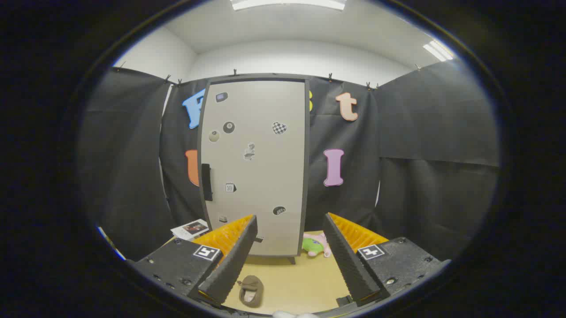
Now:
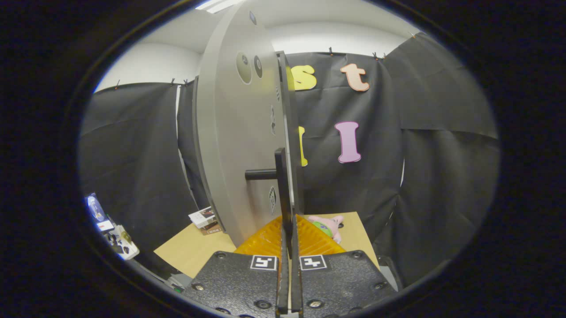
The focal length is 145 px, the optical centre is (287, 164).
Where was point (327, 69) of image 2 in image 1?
[324, 96]
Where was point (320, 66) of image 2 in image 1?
[317, 91]
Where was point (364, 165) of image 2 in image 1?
[344, 188]
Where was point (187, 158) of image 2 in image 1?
[166, 166]
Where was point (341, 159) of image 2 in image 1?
[326, 182]
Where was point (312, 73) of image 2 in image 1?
[310, 98]
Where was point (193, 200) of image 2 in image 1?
[169, 212]
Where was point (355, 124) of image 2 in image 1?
[341, 152]
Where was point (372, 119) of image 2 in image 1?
[355, 148]
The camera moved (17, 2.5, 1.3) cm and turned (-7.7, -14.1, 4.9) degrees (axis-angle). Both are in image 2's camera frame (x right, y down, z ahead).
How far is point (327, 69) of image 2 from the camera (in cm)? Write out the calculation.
In image 1: (324, 96)
Lens distortion: too large to triangulate
Depth ~ 83.5 cm
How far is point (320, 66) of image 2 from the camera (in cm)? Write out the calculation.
In image 1: (317, 91)
Lens distortion: too large to triangulate
Depth ~ 83.6 cm
